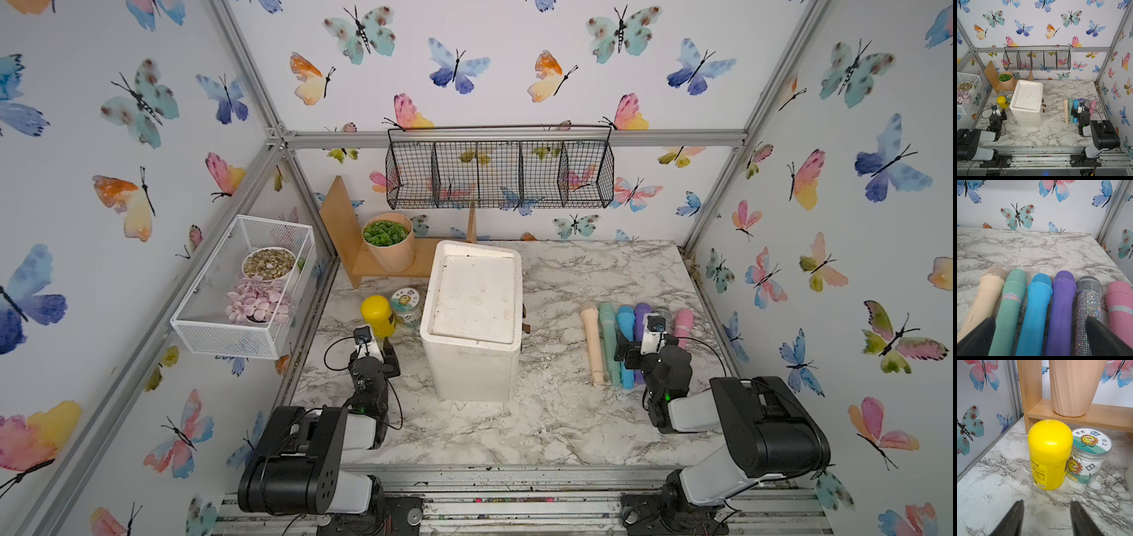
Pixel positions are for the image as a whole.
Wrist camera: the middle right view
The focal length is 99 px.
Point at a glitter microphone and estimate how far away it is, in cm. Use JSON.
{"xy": [1087, 302], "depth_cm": 17.0}
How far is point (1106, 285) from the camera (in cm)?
24.7
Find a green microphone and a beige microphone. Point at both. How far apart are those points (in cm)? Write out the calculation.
Green microphone: pixel (1013, 302), depth ≈ 16.5 cm
Beige microphone: pixel (987, 292), depth ≈ 17.1 cm
Difference across the image ≈ 4.9 cm
Depth difference = 17.1 - 16.5 = 0.6 cm
Straight-line distance = √(difference across the image² + depth difference²) = √(4.9² + 0.6²) = 4.9 cm
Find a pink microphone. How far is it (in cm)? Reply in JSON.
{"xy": [1120, 302], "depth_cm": 17.3}
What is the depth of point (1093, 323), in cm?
8.8
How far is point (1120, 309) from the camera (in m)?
0.17
